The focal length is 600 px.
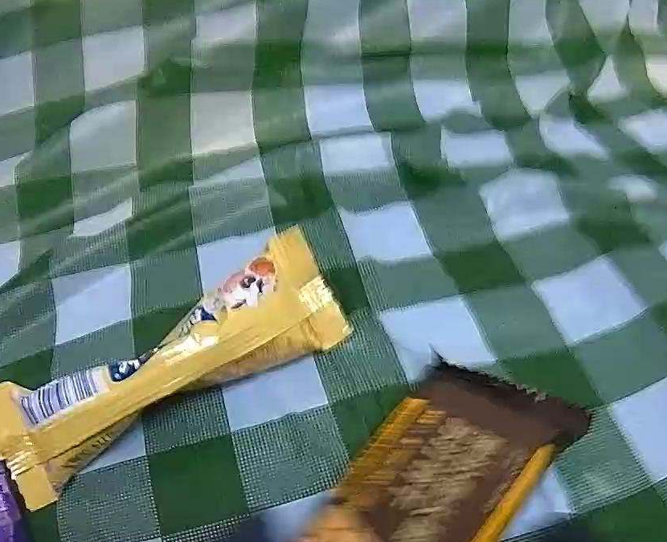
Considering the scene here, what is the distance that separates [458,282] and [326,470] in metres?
0.084

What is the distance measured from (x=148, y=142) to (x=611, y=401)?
22.5 centimetres

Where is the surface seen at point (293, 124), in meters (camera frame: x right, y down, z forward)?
(-0.021, -0.073, 0.292)

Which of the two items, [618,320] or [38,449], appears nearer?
[38,449]

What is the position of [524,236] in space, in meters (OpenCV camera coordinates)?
(0.072, -0.015, 0.222)

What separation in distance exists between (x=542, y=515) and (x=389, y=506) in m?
0.044

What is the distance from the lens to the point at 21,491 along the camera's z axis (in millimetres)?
153

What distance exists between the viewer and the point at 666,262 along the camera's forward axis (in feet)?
0.670

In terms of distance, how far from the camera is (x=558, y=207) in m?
0.234

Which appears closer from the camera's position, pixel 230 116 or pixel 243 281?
pixel 243 281

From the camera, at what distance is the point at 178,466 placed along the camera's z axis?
163 millimetres

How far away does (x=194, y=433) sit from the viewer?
0.171m

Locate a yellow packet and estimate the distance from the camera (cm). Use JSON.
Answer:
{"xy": [163, 373], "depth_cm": 16.1}

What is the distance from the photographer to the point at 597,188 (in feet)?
0.794

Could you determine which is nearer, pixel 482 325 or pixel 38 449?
pixel 38 449

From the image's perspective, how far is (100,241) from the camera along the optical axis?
238mm

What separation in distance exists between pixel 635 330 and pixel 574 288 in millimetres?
27

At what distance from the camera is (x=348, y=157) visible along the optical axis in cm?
26.5
